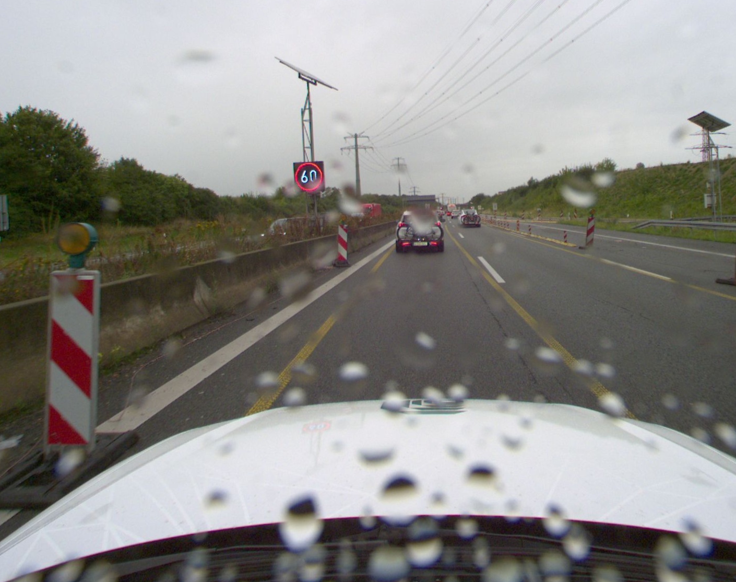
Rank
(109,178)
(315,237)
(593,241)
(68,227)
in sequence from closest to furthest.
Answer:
(315,237) < (593,241) < (68,227) < (109,178)

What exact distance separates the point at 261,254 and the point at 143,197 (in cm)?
5067

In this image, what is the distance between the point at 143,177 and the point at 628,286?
196 feet

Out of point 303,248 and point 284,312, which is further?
point 303,248

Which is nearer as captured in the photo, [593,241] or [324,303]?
[324,303]

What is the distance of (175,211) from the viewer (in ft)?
203

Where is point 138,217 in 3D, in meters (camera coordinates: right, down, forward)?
(-23.54, -7.93, 54.75)

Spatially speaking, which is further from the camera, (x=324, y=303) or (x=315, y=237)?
(x=315, y=237)

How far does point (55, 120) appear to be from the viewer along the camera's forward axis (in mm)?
47955

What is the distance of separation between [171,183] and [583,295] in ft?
204

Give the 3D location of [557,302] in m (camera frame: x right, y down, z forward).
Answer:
(3.10, 0.18, 8.08)

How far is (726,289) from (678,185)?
5324 cm

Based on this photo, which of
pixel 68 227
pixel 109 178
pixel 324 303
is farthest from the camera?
pixel 109 178

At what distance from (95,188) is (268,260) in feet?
155

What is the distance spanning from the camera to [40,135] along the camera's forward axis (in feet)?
152

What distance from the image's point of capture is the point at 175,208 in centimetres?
6056

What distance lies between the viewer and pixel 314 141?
18727mm

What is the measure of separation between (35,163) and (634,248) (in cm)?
4890

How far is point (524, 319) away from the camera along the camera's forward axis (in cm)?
693

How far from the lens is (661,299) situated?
7.94 m

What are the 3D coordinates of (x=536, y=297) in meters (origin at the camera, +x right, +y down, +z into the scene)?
(2.97, 0.09, 8.70)

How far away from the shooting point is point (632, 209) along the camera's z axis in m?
54.7

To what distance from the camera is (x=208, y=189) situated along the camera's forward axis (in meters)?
69.0
